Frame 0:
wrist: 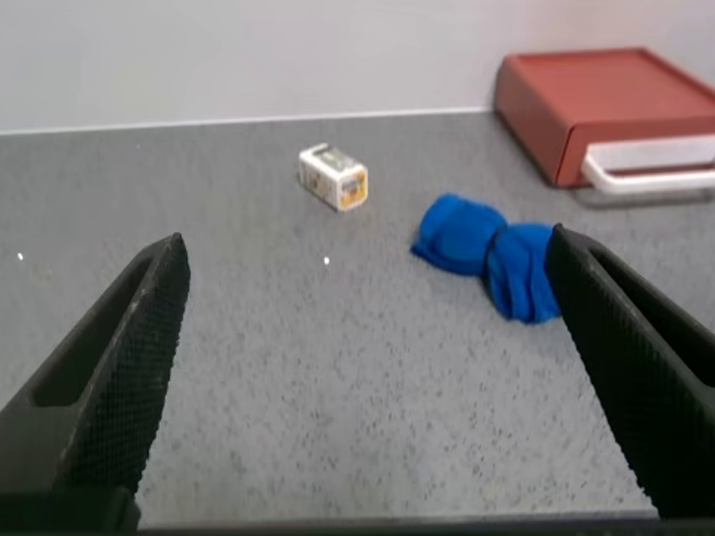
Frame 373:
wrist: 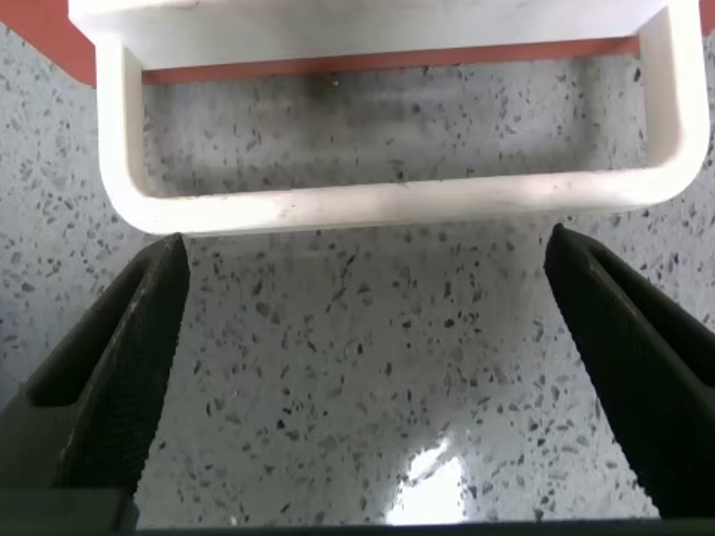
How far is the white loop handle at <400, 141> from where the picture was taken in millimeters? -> around 162 mm
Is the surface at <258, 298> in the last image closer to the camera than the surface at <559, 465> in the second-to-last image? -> yes
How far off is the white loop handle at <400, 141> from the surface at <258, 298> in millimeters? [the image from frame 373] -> around 70 mm
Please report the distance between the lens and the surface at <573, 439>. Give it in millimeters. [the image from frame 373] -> around 158 mm
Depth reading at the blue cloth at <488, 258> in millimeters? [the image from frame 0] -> around 424 mm
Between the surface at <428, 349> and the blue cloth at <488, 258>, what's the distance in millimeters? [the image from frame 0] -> around 100 mm
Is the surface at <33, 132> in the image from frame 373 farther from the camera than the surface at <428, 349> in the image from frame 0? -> no
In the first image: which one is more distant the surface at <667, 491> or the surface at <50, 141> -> the surface at <50, 141>
